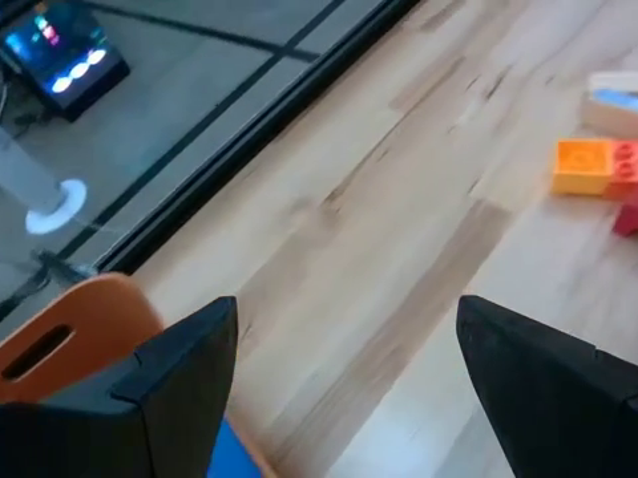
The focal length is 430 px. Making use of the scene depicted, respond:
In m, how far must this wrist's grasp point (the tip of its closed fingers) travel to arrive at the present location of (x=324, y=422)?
0.166

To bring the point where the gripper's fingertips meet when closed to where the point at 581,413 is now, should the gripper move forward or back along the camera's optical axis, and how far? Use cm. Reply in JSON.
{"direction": "back", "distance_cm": 4.4}

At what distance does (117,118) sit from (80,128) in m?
0.226

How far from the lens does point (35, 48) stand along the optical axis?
6.767 ft

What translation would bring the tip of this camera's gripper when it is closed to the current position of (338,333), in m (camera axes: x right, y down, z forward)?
(0.005, 0.042, 0.170)

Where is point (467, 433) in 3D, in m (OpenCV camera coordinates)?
(0.079, 0.104, 0.229)

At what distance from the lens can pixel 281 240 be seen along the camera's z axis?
338 millimetres

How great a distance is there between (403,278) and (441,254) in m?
0.031

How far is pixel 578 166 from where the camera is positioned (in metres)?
0.281

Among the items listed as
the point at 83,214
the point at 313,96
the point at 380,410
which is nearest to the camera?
the point at 380,410

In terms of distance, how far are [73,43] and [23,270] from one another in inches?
49.52

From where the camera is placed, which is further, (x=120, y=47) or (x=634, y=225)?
(x=120, y=47)

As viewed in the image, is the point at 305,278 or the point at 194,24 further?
the point at 194,24

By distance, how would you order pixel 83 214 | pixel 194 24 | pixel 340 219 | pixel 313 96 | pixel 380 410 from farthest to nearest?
pixel 194 24, pixel 83 214, pixel 313 96, pixel 340 219, pixel 380 410

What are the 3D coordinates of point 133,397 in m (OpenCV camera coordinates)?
(-0.025, 0.022, 0.058)

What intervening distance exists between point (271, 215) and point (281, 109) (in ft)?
0.372

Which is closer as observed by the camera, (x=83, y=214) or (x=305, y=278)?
(x=305, y=278)

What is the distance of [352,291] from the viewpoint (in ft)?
0.970

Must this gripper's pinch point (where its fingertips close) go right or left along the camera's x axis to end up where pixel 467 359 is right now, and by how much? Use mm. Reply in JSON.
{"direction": "right", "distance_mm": 28}

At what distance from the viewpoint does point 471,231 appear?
11.78 inches

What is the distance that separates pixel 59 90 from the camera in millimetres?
2184

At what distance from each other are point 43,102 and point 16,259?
3.234 ft

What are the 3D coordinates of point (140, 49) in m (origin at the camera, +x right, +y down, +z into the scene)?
(-1.061, -1.123, 2.516)

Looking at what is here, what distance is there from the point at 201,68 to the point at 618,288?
2.283m

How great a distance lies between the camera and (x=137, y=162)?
1.870m

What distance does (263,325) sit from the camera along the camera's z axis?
298 mm

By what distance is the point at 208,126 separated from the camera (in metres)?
1.884
